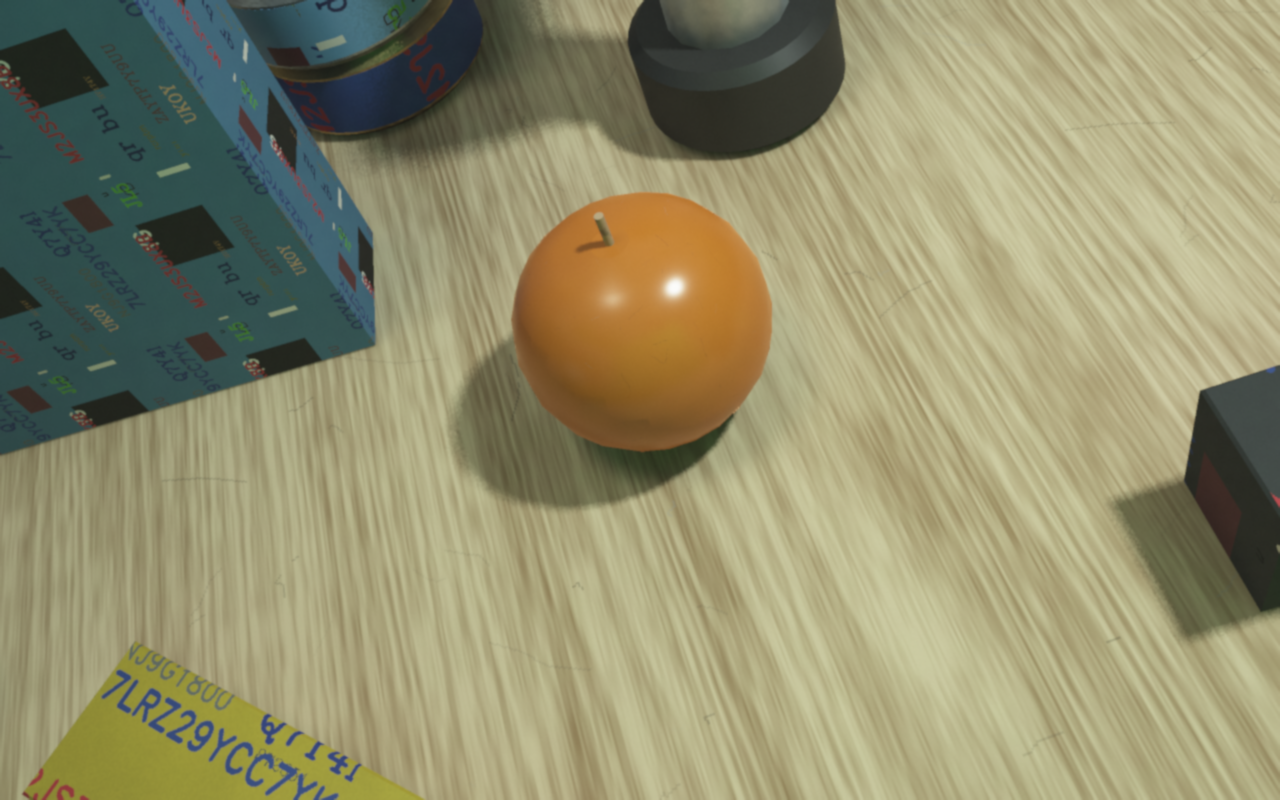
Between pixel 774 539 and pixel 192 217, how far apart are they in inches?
7.42

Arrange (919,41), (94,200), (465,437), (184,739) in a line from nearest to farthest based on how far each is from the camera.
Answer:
(184,739), (94,200), (465,437), (919,41)

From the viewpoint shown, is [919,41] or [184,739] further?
[919,41]

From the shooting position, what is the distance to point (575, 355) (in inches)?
12.41

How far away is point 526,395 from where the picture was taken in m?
0.384

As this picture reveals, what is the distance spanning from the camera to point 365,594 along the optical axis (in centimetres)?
35.7

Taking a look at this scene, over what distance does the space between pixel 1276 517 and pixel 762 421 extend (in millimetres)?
138

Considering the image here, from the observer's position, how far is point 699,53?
400 millimetres

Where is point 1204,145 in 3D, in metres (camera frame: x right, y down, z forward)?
(0.168, -0.076, 0.372)

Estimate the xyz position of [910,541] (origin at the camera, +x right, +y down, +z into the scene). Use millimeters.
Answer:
(70, 37, 323)

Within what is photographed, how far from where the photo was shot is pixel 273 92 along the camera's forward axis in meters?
0.381

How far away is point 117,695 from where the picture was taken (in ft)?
1.020

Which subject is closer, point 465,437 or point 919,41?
point 465,437

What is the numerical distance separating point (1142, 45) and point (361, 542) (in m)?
0.291

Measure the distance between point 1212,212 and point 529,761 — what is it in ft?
0.801

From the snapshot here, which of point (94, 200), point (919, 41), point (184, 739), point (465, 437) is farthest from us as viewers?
point (919, 41)

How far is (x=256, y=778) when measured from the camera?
288mm

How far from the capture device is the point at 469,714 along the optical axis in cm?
32.7

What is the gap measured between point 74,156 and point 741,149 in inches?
7.97

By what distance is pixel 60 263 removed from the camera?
0.364 m

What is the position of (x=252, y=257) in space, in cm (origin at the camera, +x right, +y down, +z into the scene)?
(-11.6, -4.3, 37.3)

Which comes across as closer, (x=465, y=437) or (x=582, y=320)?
(x=582, y=320)
